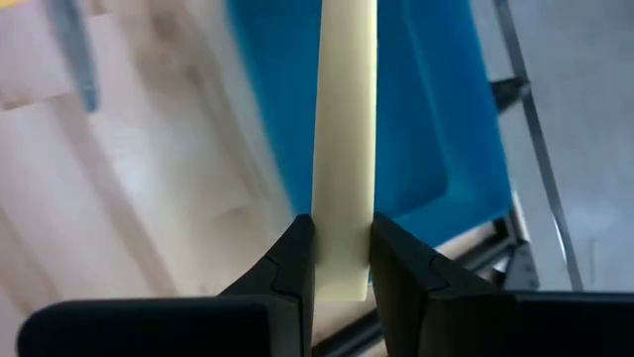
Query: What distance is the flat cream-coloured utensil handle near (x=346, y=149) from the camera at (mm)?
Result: Close to 93 mm.
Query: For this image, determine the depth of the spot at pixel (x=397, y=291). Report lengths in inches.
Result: I'd say 3.1 in.
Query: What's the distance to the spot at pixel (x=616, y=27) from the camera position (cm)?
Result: The depth is 166.0 cm.
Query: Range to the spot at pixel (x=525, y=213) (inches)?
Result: Roughly 59.5 in.
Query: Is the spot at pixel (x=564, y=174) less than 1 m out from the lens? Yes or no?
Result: No
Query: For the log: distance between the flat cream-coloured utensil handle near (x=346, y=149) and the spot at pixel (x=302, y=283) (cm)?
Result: About 4.2 cm apart.
